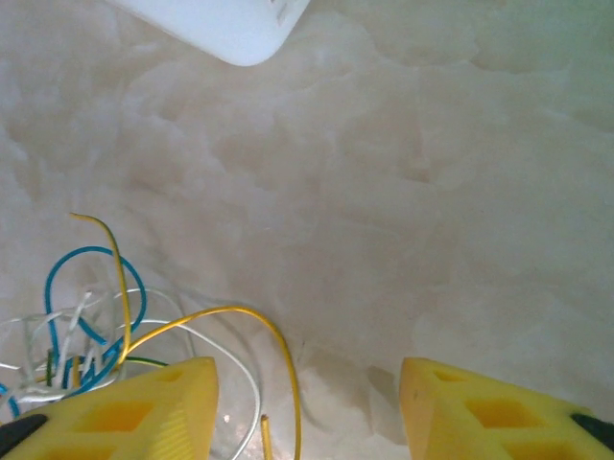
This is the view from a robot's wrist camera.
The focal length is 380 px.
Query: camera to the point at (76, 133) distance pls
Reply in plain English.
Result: The point at (76, 133) sits 0.181 m from the camera.
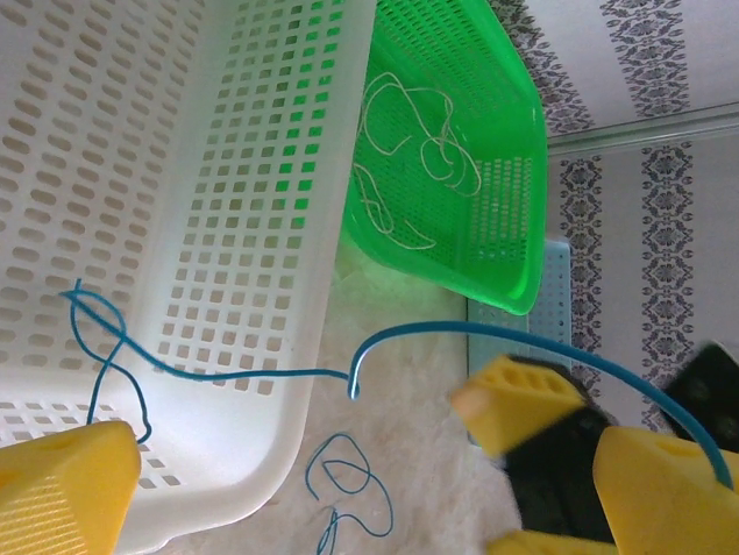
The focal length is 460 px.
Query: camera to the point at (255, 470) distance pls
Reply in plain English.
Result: The point at (255, 470) sits 0.195 m from the camera.
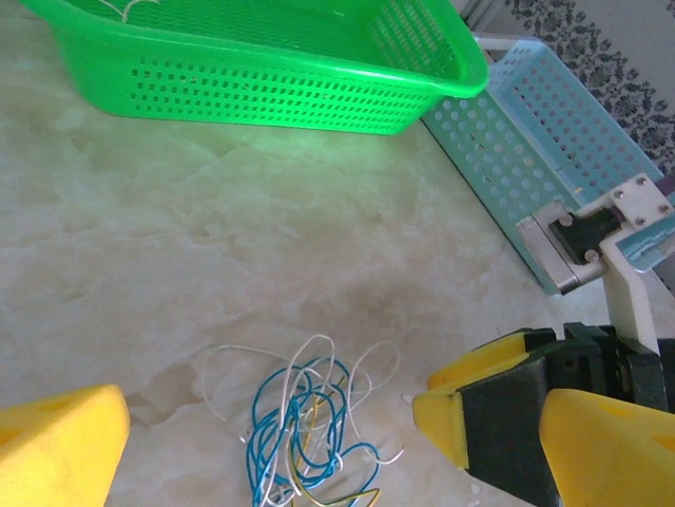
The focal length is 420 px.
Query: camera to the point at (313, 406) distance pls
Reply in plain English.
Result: The point at (313, 406) sits 0.259 m from the camera.
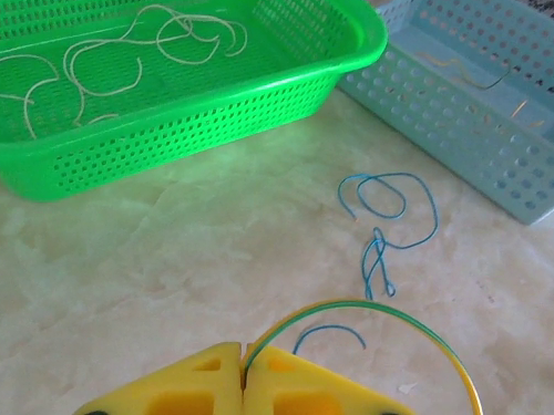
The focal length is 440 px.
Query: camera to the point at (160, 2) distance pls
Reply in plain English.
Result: The point at (160, 2) sits 0.475 m from the camera.
